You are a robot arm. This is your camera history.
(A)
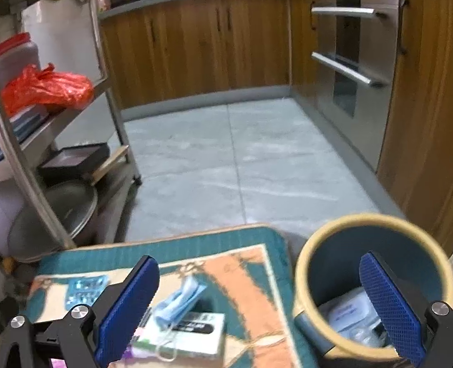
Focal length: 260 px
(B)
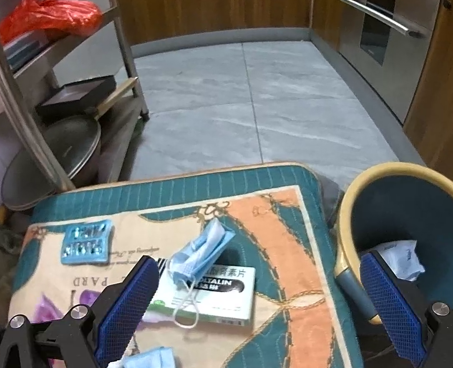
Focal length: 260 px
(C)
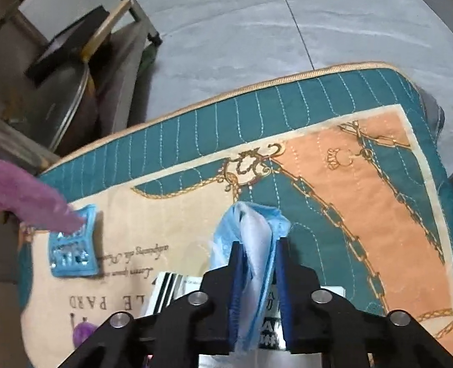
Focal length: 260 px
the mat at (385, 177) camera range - 153 millimetres.
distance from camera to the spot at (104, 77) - 552 millimetres.
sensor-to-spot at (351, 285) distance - 141 millimetres.
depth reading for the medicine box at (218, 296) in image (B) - 252 millimetres.
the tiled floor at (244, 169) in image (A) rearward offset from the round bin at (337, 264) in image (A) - 601 millimetres.
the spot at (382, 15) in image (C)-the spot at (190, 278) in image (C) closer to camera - The spot at (190, 278) in image (C).
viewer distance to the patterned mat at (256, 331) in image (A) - 308 millimetres.
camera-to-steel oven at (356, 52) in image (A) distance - 689 millimetres.
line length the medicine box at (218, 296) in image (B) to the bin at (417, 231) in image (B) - 396 millimetres.
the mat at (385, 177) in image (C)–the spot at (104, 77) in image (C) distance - 635 millimetres.
